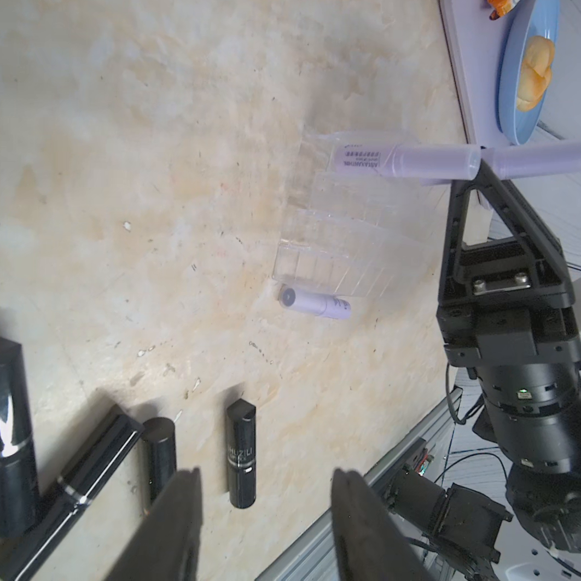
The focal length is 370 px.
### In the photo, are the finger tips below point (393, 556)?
No.

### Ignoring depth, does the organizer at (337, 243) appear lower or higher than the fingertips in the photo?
The organizer at (337, 243) is higher in the photo.

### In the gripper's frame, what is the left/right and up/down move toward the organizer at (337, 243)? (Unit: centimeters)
You'd move 7 cm right and 3 cm down.

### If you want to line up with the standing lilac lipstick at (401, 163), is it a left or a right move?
Pretty sure it's right.

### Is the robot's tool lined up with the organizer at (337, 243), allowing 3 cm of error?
no

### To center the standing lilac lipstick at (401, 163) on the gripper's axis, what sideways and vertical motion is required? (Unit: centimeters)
Go 8 cm right and 5 cm up.

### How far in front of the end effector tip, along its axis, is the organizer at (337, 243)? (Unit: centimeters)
Around 22 cm to go.

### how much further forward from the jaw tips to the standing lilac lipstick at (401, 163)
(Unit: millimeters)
142 mm.

